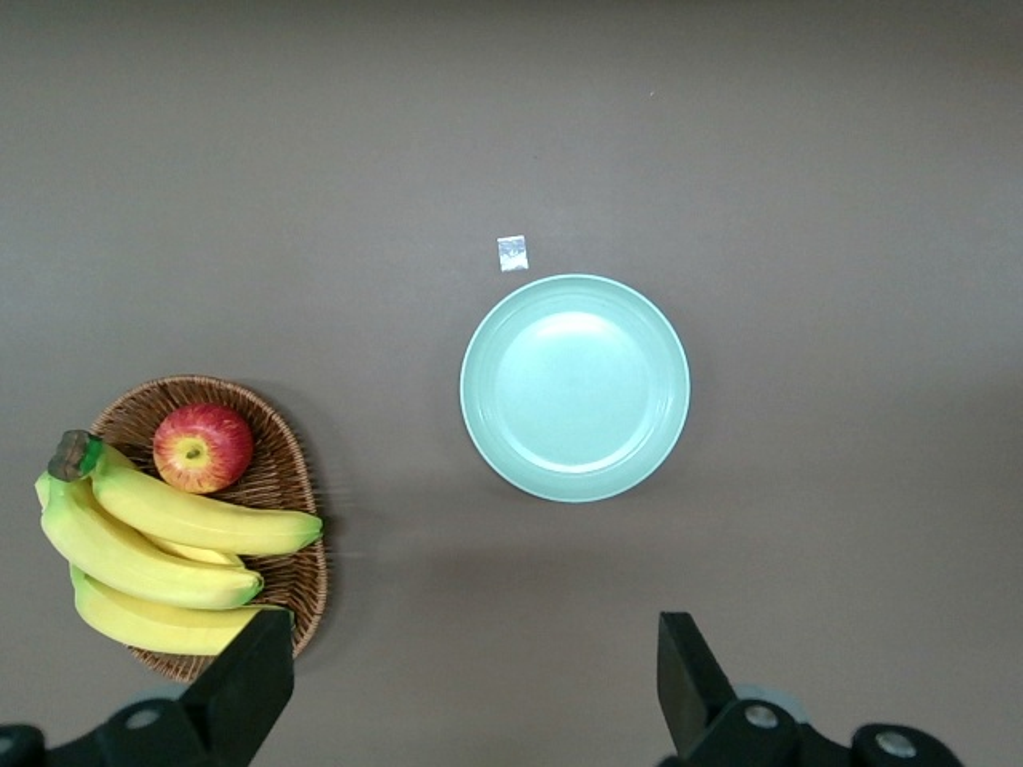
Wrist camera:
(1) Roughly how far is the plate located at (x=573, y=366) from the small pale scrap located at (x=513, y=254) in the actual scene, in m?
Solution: 0.112 m.
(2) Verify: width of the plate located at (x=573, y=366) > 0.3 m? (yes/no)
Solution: No.
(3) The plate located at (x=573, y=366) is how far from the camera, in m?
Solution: 0.549 m.
